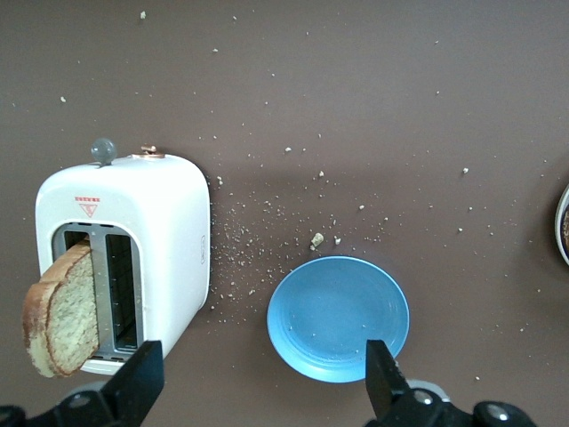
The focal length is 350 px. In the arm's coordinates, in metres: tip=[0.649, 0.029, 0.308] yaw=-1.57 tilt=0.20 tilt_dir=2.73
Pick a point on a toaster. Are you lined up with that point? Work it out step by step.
Toaster: at (139, 206)
Spot straight below the gripper: (298, 200)
Gap right in the picture ≈ -0.138 m
Gap up in the picture ≈ 0.030 m
Picture right, in the arm's axes = (cos(yaw), sin(yaw)) = (cos(-1.57), sin(-1.57)) = (0.001, -1.000)
Picture up, in the arm's axes = (-sin(yaw), cos(yaw)) = (1.000, 0.001)
Move = gap right × picture right + gap up × picture up = -0.138 × (0.001, -1.000) + 0.030 × (1.000, 0.001) = (0.030, 0.138) m
Goal = tip + move = (0.649, 0.029) + (0.030, 0.138) = (0.679, 0.167) m
Distance to move = √(0.030² + 0.138²) = 0.141 m
Lined up (within 0.02 m)? 0.141 ≥ 0.02, so no
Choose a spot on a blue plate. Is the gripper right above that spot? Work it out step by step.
Blue plate: at (336, 302)
Spot straight below the gripper: (298, 200)
Gap right in the picture ≈ 0.054 m
Gap up in the picture ≈ -0.148 m
Picture right, in the arm's axes = (cos(yaw), sin(yaw)) = (cos(-1.57), sin(-1.57)) = (0.001, -1.000)
Picture up, in the arm's axes = (-sin(yaw), cos(yaw)) = (1.000, 0.001)
Move = gap right × picture right + gap up × picture up = 0.054 × (0.001, -1.000) + (-0.148) × (1.000, 0.001) = (-0.148, -0.054) m
Goal = tip + move = (0.649, 0.029) + (-0.148, -0.054) = (0.501, -0.025) m
Distance to move = √((-0.148)² + (-0.054)²) = 0.158 m
Lined up (within 0.02 m)? 0.158 ≥ 0.02, so no
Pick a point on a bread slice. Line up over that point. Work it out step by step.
Bread slice: at (60, 307)
Spot straight below the gripper: (298, 200)
Gap right in the picture ≈ -0.193 m
Gap up in the picture ≈ -0.046 m
Picture right, in the arm's axes = (cos(yaw), sin(yaw)) = (cos(-1.57), sin(-1.57)) = (0.001, -1.000)
Picture up, in the arm's axes = (-sin(yaw), cos(yaw)) = (1.000, 0.001)
Move = gap right × picture right + gap up × picture up = -0.193 × (0.001, -1.000) + (-0.046) × (1.000, 0.001) = (-0.046, 0.193) m
Goal = tip + move = (0.649, 0.029) + (-0.046, 0.193) = (0.603, 0.222) m
Distance to move = √((-0.046)² + 0.193²) = 0.198 m
Lined up before the move (within 0.02 m)? 0.198 ≥ 0.02, so no
